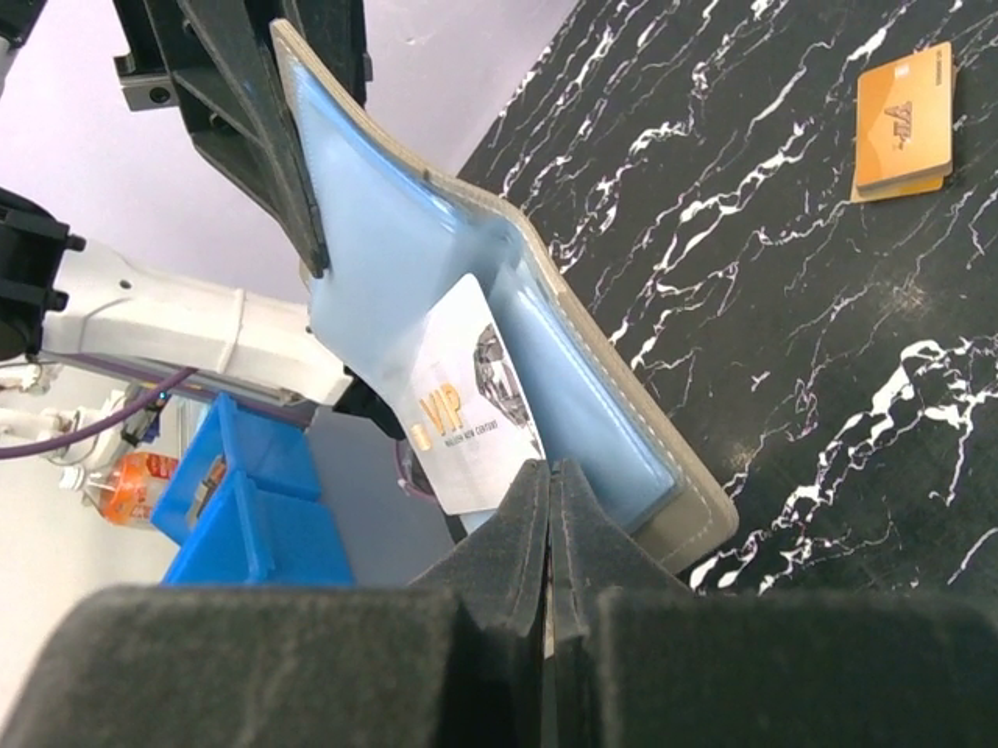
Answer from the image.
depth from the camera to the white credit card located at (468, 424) 17.0 centimeters.
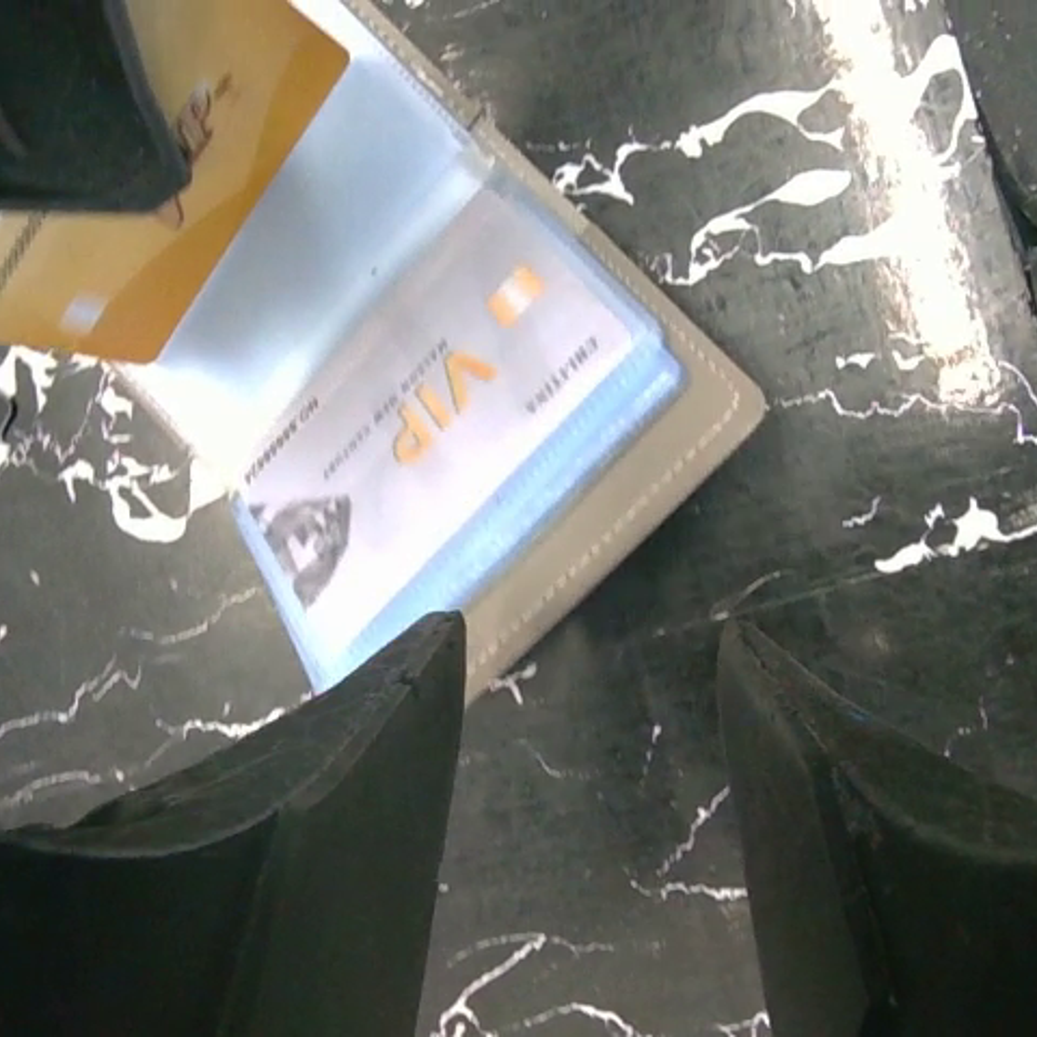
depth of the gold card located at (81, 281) 18.1 centimeters.
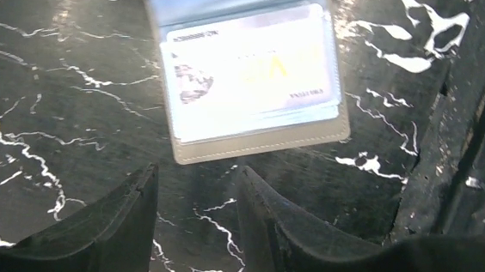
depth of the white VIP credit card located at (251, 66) 21.0 centimeters.
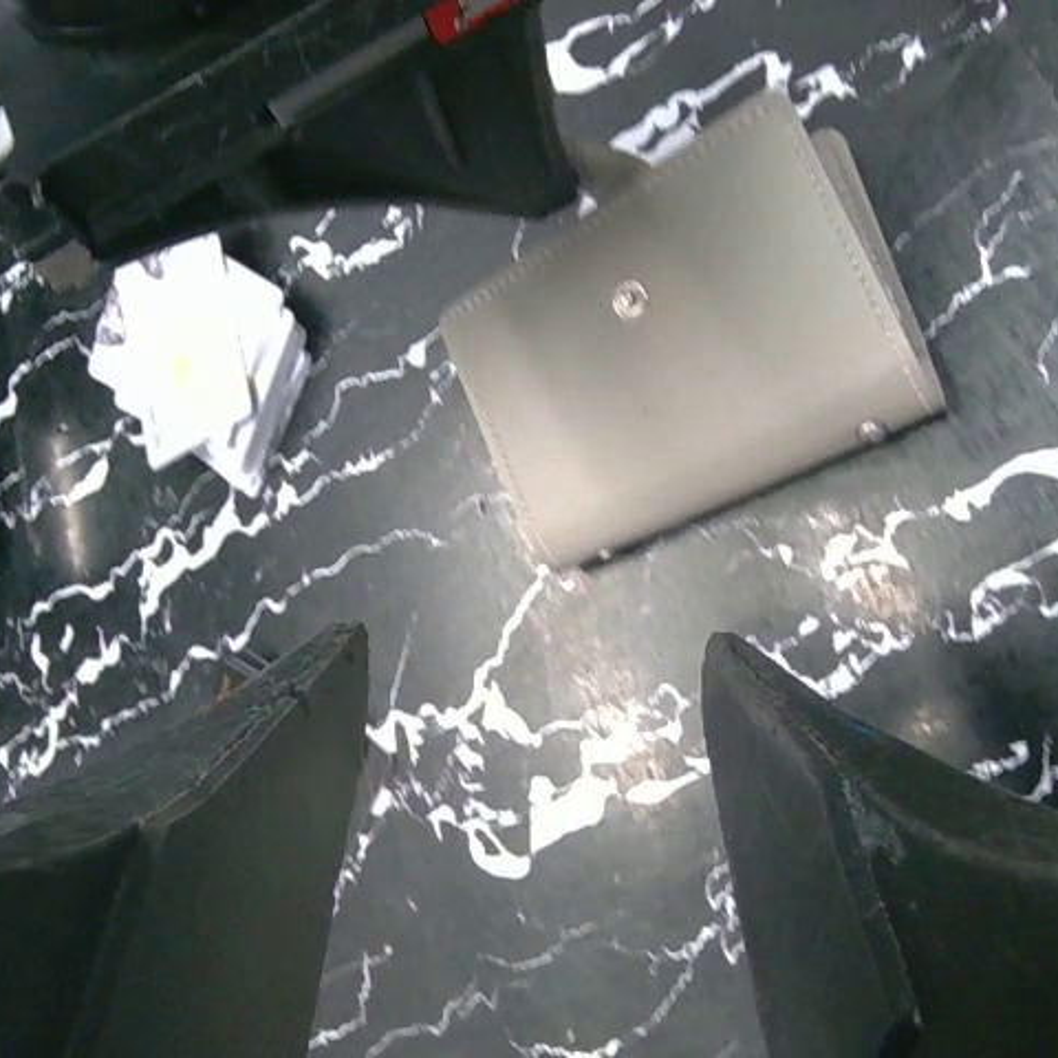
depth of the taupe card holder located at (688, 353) 22.4 centimeters.
